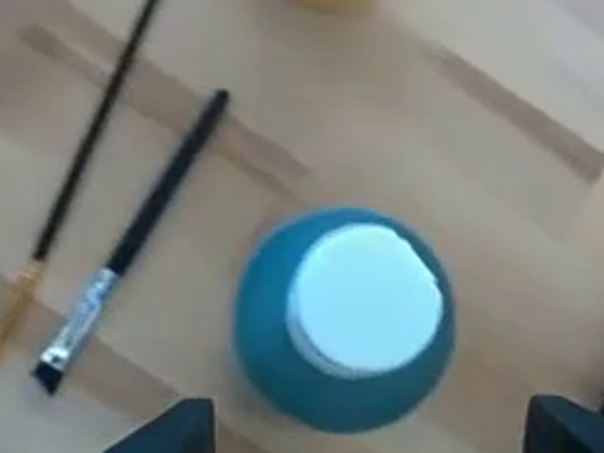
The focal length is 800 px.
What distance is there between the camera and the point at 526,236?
0.321 m

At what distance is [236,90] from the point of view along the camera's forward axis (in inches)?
12.78

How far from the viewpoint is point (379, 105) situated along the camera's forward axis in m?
0.328

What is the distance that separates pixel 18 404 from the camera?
29.0cm

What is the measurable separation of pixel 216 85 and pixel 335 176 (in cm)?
5.9

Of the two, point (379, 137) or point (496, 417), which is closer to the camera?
point (496, 417)

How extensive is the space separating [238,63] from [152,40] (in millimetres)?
35

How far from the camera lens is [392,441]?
298mm

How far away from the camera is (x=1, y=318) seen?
0.295 m

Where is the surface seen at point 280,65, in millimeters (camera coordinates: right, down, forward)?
(-8, -63, 328)

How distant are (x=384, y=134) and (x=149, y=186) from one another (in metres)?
0.095

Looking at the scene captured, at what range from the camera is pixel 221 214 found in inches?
12.31

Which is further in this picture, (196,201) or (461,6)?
(461,6)

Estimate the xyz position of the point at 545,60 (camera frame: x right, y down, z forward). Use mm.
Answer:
(101, -68, 339)

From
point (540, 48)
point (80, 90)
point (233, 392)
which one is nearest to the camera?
point (233, 392)

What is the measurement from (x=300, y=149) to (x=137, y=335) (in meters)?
0.096

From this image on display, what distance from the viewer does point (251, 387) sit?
0.298 m

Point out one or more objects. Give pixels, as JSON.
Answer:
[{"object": "teal bottle", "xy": [347, 325]}]
